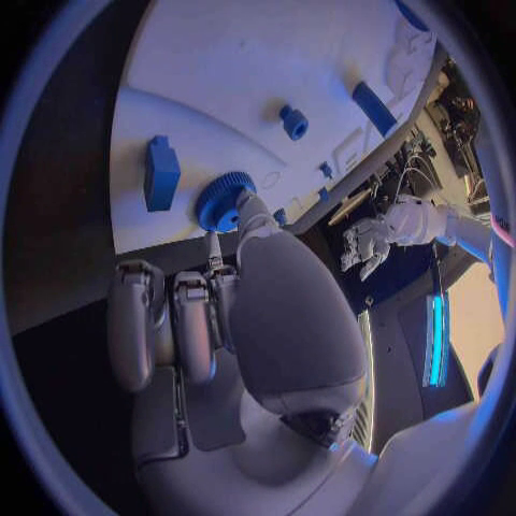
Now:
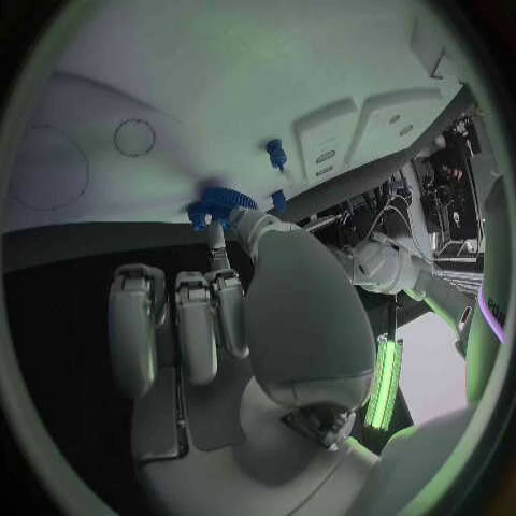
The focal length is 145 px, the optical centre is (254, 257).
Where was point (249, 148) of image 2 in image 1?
[312, 171]
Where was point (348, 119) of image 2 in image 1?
[360, 136]
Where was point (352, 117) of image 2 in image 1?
[362, 134]
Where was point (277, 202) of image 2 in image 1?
[324, 196]
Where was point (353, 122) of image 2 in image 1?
[363, 135]
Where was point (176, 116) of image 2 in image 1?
[288, 167]
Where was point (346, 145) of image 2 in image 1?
[362, 146]
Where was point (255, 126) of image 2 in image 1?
[316, 160]
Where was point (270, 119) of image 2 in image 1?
[323, 155]
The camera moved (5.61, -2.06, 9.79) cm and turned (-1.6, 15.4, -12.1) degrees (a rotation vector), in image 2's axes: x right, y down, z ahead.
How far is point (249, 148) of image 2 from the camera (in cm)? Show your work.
Match in image 1: (312, 171)
Lens distortion: too large to triangulate
Depth ≈ 10.6 cm
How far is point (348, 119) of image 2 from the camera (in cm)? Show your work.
Match in image 1: (360, 136)
Lens distortion: too large to triangulate
Depth ≈ 8.7 cm
